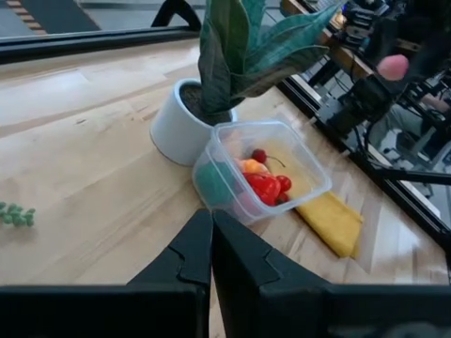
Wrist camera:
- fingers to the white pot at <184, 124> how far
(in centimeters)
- About 26.8 centimeters.
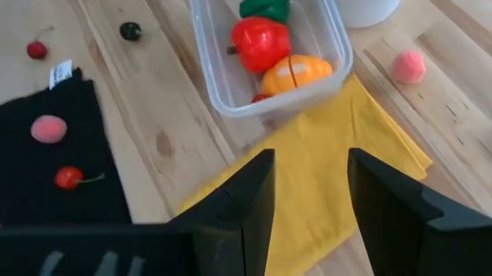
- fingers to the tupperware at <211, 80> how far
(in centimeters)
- About 17.1 centimeters.
